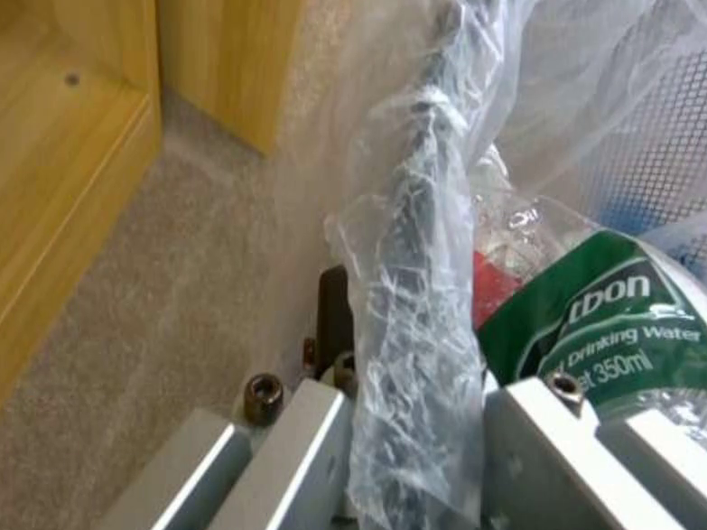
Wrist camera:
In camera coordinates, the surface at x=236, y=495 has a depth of 0.073 m.
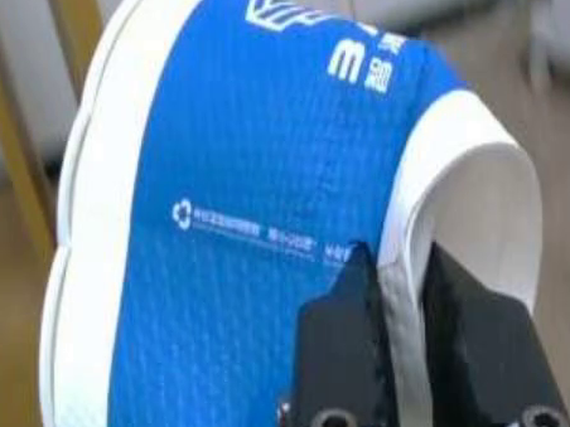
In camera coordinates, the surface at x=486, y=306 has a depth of 0.107 m.
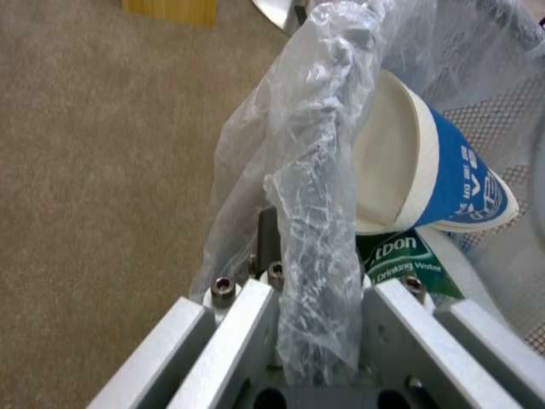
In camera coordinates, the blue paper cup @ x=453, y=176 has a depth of 0.122 m.
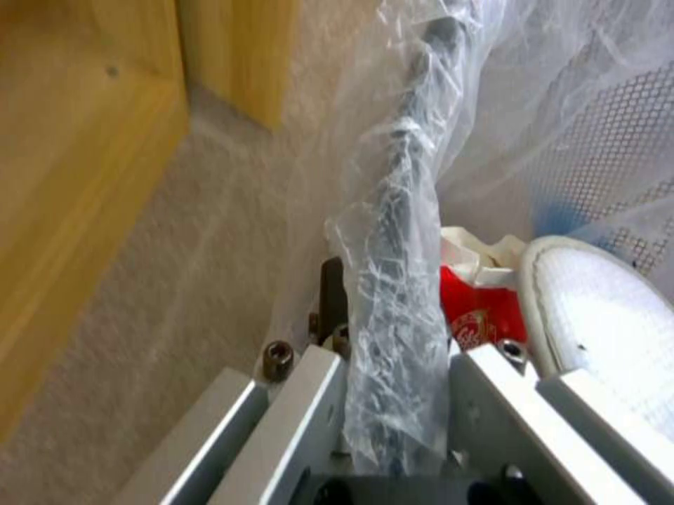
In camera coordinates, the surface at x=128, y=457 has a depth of 0.399 m.
